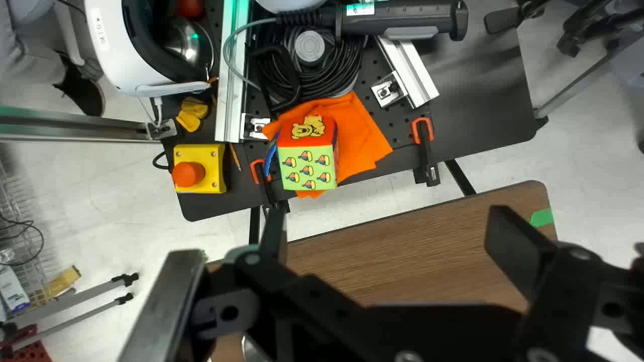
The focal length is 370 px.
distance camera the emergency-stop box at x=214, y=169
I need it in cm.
The emergency-stop box at x=214, y=169 sits about 57.8 cm away.

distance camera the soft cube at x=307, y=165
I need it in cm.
The soft cube at x=307, y=165 sits about 50.9 cm away.

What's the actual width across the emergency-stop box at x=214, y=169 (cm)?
Approximately 7.7 cm.

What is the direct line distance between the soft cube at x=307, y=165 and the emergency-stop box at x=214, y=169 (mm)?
About 164 mm.

